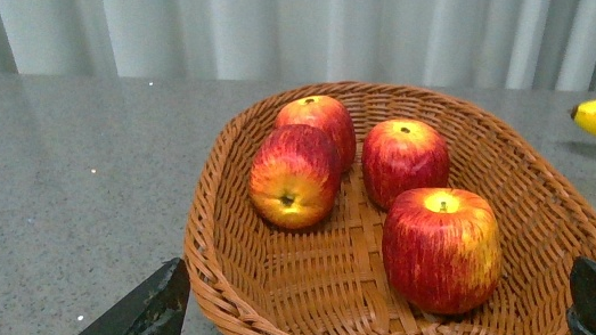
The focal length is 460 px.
**Question:** How far does the camera sit from the red apple at pixel (441, 251) in millimeters? No need to be exact.
**Answer:** The camera is 235 millimeters from the red apple at pixel (441, 251).

**Question:** How broad is the red apple at pixel (441, 251) in millimeters? No need to be exact.
**Answer:** 64 millimeters or so.

**Question:** Can I get the width of the yellow-streaked apple at pixel (294, 180) in millimeters? No need to be exact.
**Answer:** About 62 millimeters, judging by the image.

**Question:** What's the distance to the apple basket from the camera position in millimeters? No need to be exact.
**Answer:** Its depth is about 277 millimeters.

